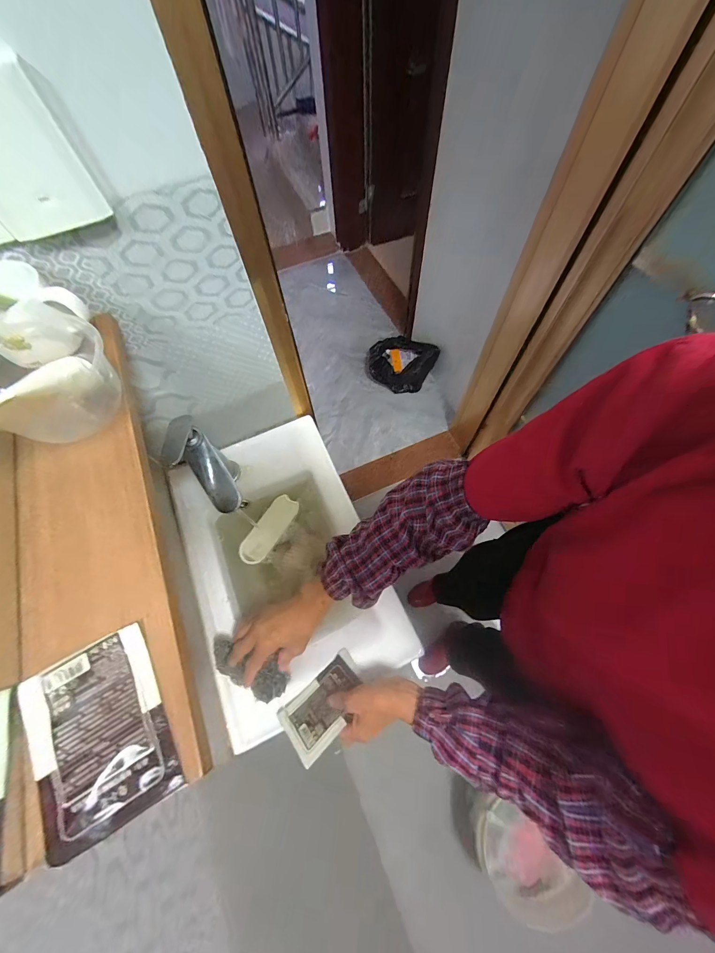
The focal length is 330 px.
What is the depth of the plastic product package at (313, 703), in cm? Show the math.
Opposite edges: (344, 650), (306, 769)
Actual size ≈ 18.0 cm
Size in pixels = √((344 − 306)² + (769 − 650)²) = 125 px
Distance from the camera = focal length × actual size / size in pixels = 330 × 18.0 / 125 = 47.5 cm
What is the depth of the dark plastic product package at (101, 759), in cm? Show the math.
Opposite edges: (136, 623), (50, 866)
Actual size ≈ 16.5 cm
Size in pixels = √((136 − 50)² + (866 − 623)²) = 258 px
Distance from the camera = focal length × actual size / size in pixels = 330 × 16.5 / 258 = 21.1 cm
